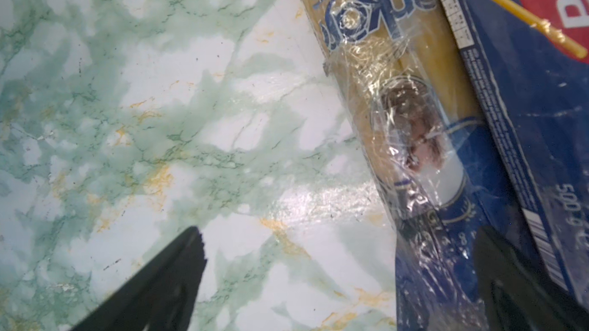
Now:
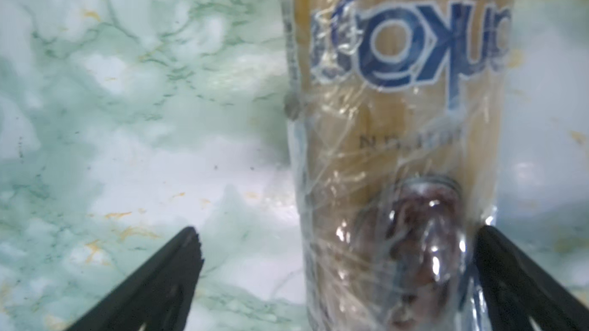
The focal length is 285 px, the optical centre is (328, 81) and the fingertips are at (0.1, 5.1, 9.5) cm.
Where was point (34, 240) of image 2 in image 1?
[83, 134]
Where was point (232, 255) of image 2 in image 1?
[207, 120]
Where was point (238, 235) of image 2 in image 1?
[210, 105]
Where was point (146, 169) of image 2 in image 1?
[156, 67]
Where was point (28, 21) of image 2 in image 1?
out of view
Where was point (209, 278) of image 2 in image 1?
[193, 141]
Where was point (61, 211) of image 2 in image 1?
[102, 108]
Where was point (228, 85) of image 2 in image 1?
[203, 3]
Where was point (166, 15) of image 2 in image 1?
out of view
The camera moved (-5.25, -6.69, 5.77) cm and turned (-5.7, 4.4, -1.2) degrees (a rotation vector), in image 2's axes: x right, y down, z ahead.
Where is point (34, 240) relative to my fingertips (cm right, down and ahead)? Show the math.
Same point in image 1: (83, 134)
Lens distortion: small
Corrected for the turn = (83, 134) rotated by (5.7, -4.4, 1.2) degrees = (45, 102)
Shift in y = 102 − 240 = -138 px
Pixels from centre = 102 − 81 = 21 px
Depth = (focal length × move down − pixels from centre × move ahead) ÷ shift = (285 × (-6.69) − 21 × 5.77) ÷ (-138) = (-1906.65 − 121.17) ÷ (-138) = -2027.82 ÷ (-138) = 14.7 cm
Right of the camera ≈ -15.3 cm
Down from the camera ≈ 7.7 cm
Offset = (right, down, depth) − fingertips = (-15.3, 7.7, 14.7) − (0.1, 5.1, 9.5) = (-15.4, 2.6, 5.2) cm
Between the fingers? no
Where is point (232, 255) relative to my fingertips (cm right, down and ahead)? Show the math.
Same point in image 1: (207, 120)
Lens distortion: small
Corrected for the turn = (207, 120) rotated by (5.7, -4.4, 1.2) degrees = (181, 89)
Shift in y = 89 − 255 = -166 px
Pixels from centre = 89 − 81 = 8 px
Depth = (focal length × move down − pixels from centre × move ahead) ÷ shift = (285 × (-6.69) − 8 × 5.77) ÷ (-166) = (-1906.65 − 46.16) ÷ (-166) = -1952.81 ÷ (-166) = 11.8 cm
Right of the camera ≈ -4.0 cm
Down from the camera ≈ 6.8 cm
Offset = (right, down, depth) − fingertips = (-4.0, 6.8, 11.8) − (0.1, 5.1, 9.5) = (-4.1, 1.7, 2.3) cm
Between the fingers? no
